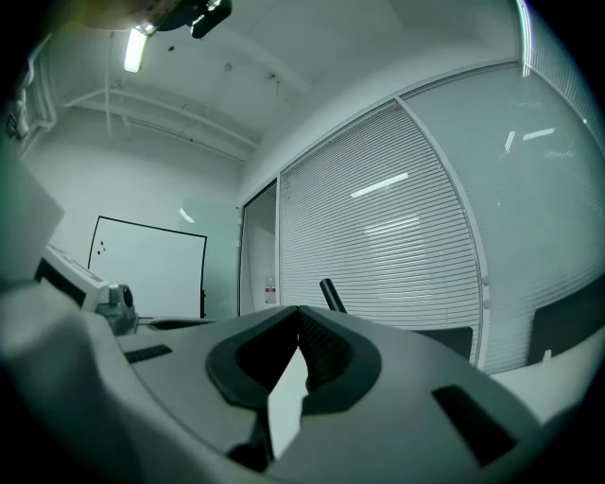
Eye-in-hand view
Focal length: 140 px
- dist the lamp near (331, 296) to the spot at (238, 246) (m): 1.73
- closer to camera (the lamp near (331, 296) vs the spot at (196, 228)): lamp near (331, 296)
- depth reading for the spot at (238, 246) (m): 1.86
